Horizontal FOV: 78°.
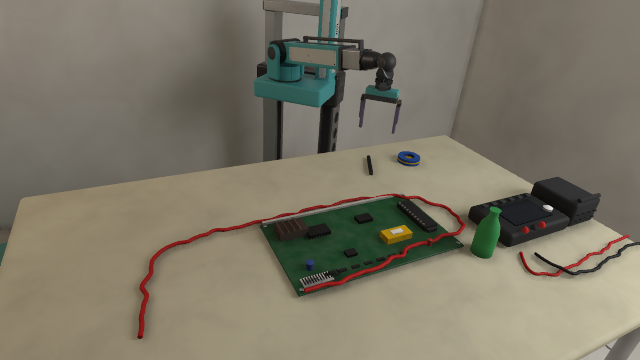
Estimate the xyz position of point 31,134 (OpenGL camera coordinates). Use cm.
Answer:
(-158.2, 24.9, -215.9)

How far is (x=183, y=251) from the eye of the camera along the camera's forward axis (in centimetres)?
116.9

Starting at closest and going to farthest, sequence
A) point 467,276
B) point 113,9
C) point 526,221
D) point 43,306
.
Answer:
point 43,306 → point 467,276 → point 526,221 → point 113,9

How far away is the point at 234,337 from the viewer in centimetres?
92.2

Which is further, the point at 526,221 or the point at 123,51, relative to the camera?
the point at 123,51

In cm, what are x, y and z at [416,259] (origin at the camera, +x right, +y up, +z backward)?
(29.2, -24.0, -119.1)

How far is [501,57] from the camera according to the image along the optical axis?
9.837 ft

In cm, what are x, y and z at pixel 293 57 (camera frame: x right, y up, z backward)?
(-12.2, 56.3, -180.9)

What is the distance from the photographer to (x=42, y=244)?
115.4cm

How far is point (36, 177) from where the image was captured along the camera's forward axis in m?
2.273

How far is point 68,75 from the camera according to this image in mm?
2103

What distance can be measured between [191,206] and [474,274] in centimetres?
94.8

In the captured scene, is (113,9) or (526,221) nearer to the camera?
(526,221)

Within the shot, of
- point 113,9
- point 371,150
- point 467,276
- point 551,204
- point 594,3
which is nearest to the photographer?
point 467,276

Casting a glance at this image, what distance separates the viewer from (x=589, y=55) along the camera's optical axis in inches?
95.81

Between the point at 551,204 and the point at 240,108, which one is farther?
the point at 240,108

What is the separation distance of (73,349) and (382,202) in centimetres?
101.6

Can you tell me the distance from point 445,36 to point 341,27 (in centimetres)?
143.7

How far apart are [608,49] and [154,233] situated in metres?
2.658

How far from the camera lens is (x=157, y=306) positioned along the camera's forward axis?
3.232ft

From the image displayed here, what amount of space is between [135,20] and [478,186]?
1933 mm

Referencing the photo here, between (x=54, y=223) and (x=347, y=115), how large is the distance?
215.3cm

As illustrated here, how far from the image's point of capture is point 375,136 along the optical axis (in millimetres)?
3234
